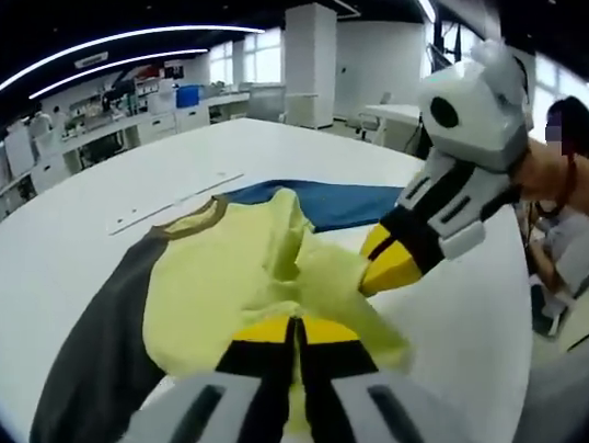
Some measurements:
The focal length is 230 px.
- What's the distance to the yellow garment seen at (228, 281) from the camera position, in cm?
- Somewhere near 23.8 centimeters.
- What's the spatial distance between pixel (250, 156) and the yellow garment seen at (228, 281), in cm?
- I get 41.5 centimeters.
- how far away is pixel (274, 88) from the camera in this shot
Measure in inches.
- Approximately 95.1 inches.
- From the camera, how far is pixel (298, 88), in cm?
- 404.3 centimeters or so.
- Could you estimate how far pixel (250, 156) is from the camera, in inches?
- Close to 22.7 inches.
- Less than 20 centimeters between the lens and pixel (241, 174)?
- No
